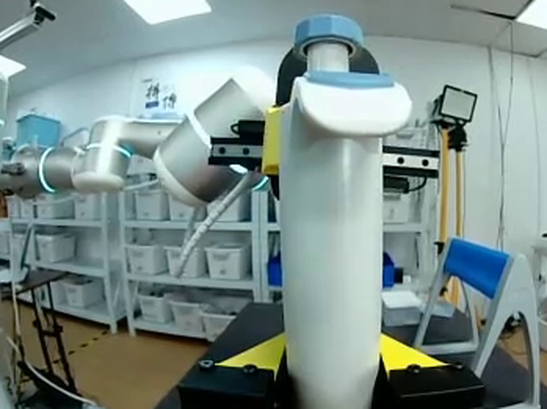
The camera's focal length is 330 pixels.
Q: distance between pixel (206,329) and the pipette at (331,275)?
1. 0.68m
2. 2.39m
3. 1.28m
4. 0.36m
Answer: 2
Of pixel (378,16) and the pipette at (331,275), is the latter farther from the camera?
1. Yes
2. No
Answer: 2
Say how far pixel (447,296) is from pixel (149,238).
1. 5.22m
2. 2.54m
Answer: 2
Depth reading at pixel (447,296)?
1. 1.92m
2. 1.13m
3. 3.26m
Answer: 1
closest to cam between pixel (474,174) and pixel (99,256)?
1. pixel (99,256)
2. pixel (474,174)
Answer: 2
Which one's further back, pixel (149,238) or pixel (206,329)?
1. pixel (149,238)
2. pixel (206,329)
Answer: 1
